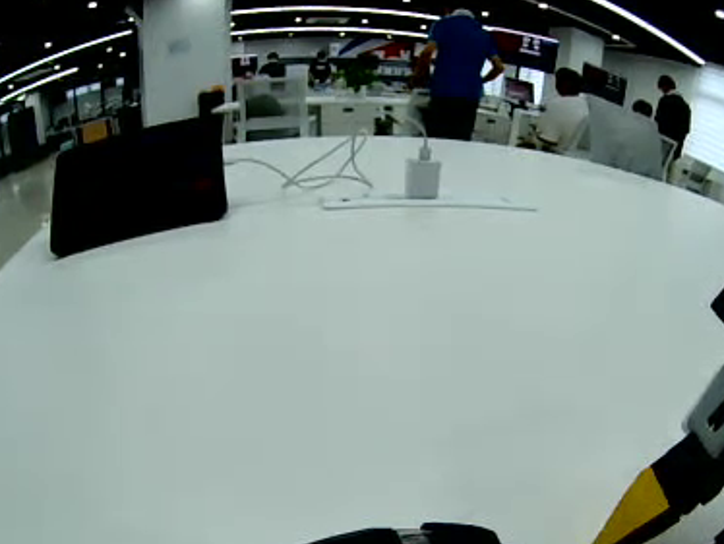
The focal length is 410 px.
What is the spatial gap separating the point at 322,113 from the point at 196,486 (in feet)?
10.896

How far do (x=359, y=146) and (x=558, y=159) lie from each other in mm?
638

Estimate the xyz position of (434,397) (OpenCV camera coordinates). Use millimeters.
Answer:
(40, 69, 217)

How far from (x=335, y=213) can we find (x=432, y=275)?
0.180 metres

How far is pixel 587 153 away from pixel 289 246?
1.415 meters

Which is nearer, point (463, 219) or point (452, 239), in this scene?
point (452, 239)

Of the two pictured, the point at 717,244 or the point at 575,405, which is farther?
the point at 717,244

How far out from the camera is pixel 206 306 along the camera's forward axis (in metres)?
0.298

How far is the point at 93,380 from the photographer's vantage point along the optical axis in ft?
0.727

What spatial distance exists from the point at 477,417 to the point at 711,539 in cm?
15.3

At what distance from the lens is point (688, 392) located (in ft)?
0.729

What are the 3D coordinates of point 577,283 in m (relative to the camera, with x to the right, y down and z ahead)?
(0.206, 0.003, 0.360)

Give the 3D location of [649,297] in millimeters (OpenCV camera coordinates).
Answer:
(295, 10, 353)

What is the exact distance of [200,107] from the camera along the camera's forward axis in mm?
4623

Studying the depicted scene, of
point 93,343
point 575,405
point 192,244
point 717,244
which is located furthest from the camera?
point 717,244

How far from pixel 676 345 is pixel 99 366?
1.475 feet

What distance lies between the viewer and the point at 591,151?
52.69 inches

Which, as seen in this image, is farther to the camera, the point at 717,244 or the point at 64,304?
the point at 717,244

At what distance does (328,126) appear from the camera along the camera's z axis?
124.70 inches

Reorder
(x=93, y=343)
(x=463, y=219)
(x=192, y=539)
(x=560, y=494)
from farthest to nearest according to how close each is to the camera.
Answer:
(x=463, y=219)
(x=93, y=343)
(x=560, y=494)
(x=192, y=539)

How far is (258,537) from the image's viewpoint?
5.49 inches

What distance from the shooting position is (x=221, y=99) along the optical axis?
4552 mm

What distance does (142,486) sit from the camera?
0.156 meters
